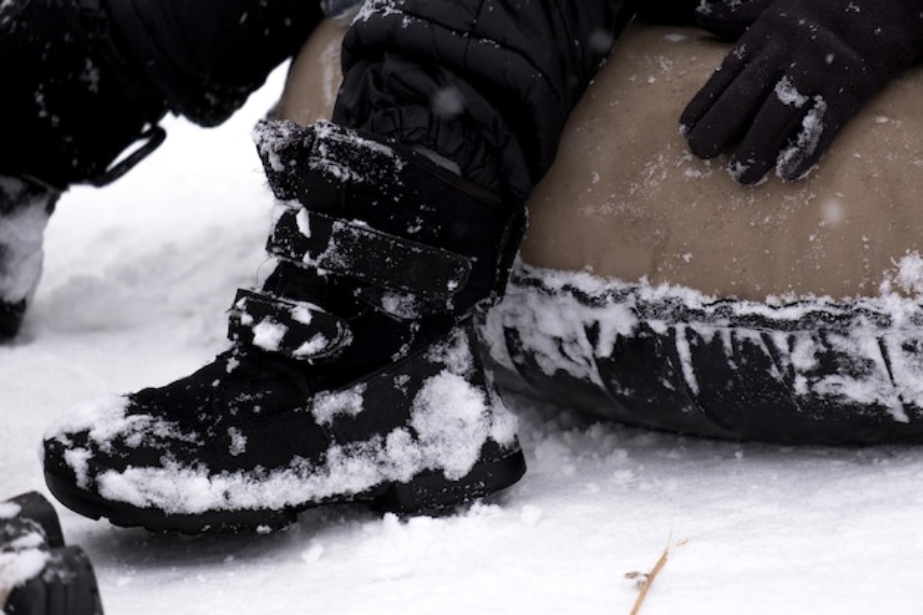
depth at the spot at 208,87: 1.39 m.
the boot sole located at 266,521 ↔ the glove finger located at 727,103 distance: 0.37 m.
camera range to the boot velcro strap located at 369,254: 1.05 m.
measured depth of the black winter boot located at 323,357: 1.06 m.
